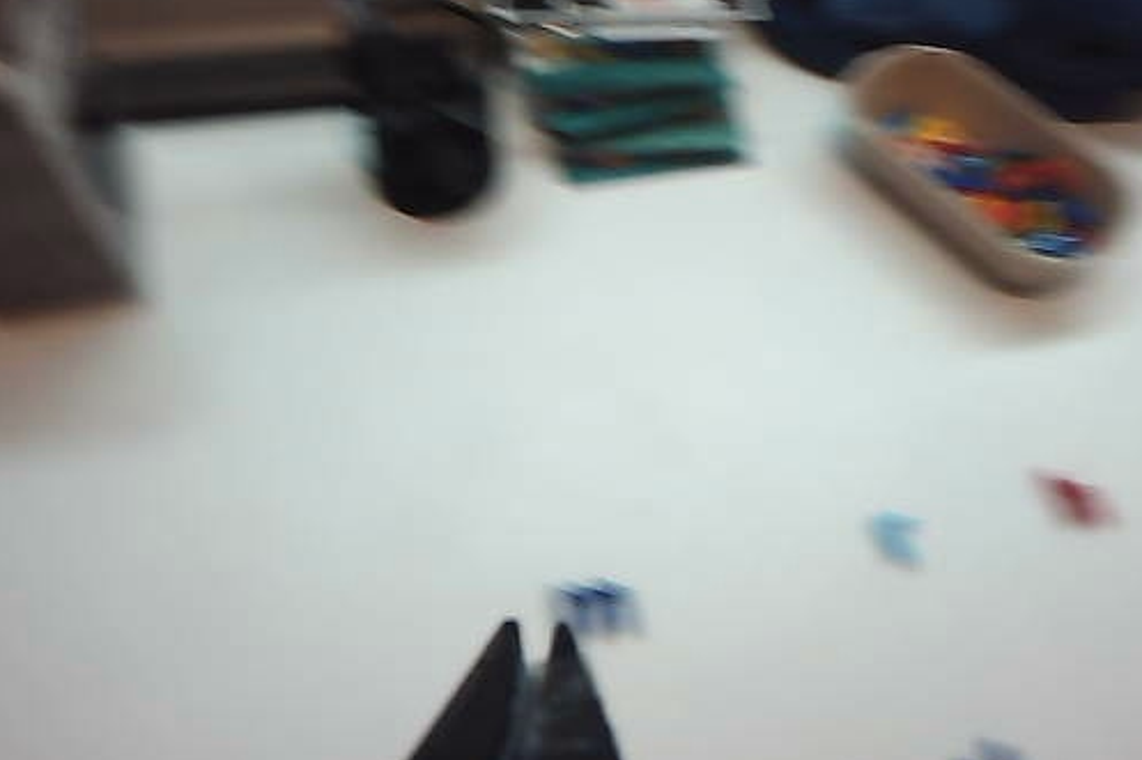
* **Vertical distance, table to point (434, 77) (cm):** 9.4
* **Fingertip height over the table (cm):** 40.6
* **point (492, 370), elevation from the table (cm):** 0.0
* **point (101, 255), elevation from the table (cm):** 5.3
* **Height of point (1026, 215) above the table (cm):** 2.2
